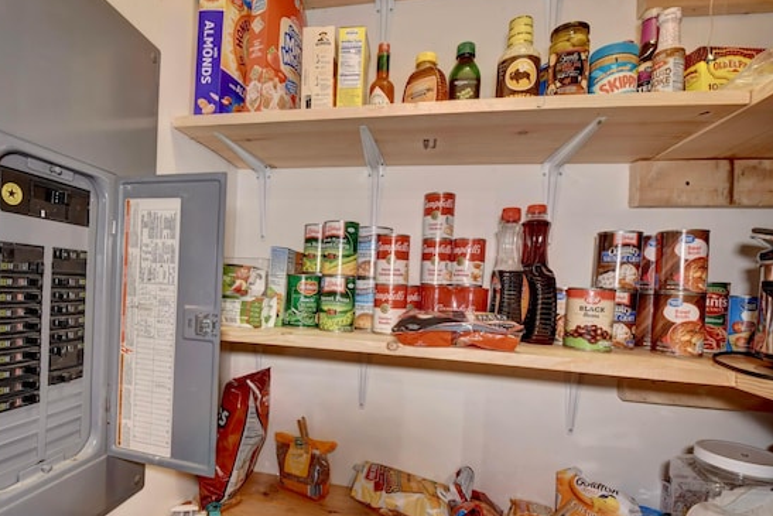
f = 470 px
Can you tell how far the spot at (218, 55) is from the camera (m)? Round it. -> 0.99 m
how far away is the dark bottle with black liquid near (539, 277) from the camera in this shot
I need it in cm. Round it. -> 97 cm
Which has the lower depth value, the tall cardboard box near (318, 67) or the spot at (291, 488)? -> the tall cardboard box near (318, 67)
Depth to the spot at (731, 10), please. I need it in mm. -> 1026 mm
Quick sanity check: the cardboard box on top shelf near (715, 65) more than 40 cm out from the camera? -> yep
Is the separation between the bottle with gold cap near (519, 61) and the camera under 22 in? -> nope
